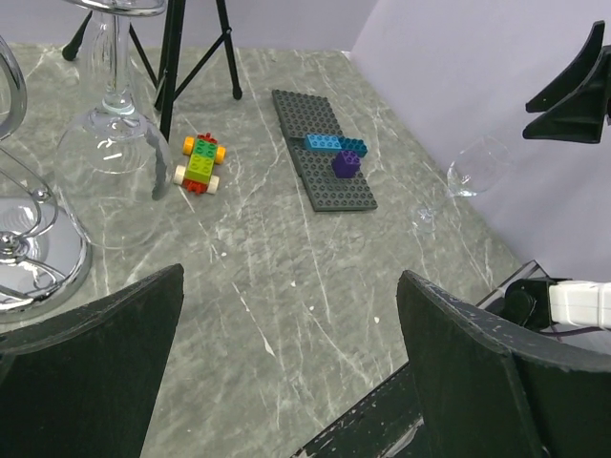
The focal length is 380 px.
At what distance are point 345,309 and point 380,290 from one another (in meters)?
0.080

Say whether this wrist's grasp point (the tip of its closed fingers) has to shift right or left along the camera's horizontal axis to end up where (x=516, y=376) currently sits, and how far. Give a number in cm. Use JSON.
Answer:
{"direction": "right", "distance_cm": 4.3}

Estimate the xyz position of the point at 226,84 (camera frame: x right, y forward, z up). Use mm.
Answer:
(-150, 720, 284)

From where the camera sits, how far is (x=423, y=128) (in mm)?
922

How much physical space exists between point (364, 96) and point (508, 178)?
381 mm

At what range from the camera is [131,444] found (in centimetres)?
10.6

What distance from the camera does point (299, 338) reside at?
49.0 centimetres

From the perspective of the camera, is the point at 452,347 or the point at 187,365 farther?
the point at 187,365

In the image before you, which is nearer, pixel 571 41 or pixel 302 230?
pixel 302 230

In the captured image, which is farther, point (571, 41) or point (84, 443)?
point (571, 41)

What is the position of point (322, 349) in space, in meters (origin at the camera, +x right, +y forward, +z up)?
(0.024, 0.495, -0.157)

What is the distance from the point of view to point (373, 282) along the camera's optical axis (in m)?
0.594

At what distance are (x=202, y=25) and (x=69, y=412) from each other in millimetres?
797

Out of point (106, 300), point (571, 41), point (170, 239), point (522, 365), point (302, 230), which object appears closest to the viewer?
point (522, 365)

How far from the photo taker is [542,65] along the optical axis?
27.69 inches

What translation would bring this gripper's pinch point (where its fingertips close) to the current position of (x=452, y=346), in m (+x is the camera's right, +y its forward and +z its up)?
(0.043, -0.057, -0.011)

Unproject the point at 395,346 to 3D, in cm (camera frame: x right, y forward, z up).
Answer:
(13.4, 54.4, -16.9)

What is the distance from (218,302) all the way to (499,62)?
2.385 feet

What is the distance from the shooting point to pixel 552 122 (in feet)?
1.442

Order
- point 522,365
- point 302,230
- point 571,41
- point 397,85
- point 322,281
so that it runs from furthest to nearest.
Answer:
point 397,85, point 571,41, point 302,230, point 322,281, point 522,365

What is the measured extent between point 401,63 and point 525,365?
0.984 metres

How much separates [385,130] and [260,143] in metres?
0.341

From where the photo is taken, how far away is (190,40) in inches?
28.97

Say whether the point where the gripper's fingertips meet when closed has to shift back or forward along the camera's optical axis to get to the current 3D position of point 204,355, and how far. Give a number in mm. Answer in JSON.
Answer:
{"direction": "forward", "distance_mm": 281}

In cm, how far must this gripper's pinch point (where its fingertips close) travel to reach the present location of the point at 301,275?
40.0

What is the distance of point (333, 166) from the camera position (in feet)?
2.212

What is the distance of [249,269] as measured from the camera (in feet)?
1.694
